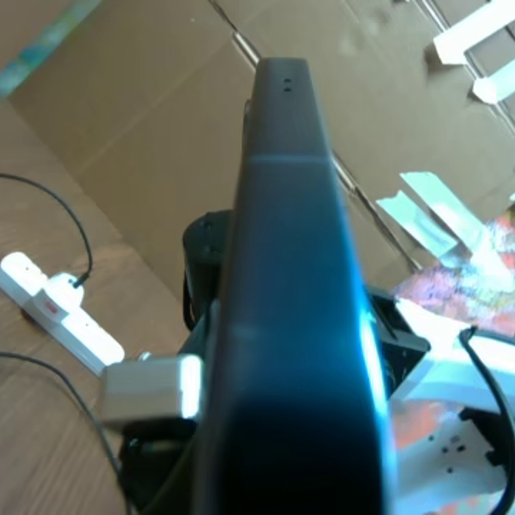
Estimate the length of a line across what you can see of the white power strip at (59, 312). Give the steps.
Actual size ≈ 6.7 cm
Edge pixels: (46, 328), (82, 288)
Size in pixels = √((82 - 46)² + (328 - 288)²) = 54 px
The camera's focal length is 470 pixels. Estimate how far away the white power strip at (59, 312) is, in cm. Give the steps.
Distance = focal length × actual size / size in pixels = 470 × 6.7 / 54 = 58.3 cm
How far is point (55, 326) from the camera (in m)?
0.593
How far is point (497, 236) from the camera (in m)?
0.913
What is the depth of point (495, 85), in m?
0.843
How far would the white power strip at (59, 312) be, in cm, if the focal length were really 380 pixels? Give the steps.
Distance = focal length × actual size / size in pixels = 380 × 6.7 / 54 = 47.1 cm
